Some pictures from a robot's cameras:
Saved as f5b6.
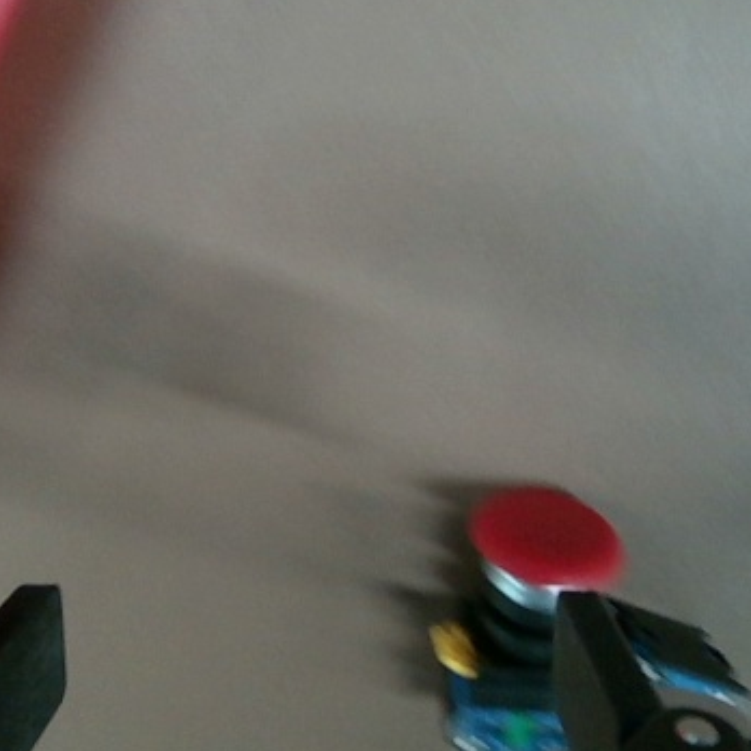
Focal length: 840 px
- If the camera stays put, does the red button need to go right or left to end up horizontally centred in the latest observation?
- Left
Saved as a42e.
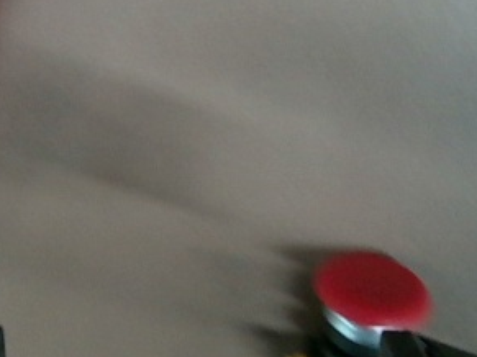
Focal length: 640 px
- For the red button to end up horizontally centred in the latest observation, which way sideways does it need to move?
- Left
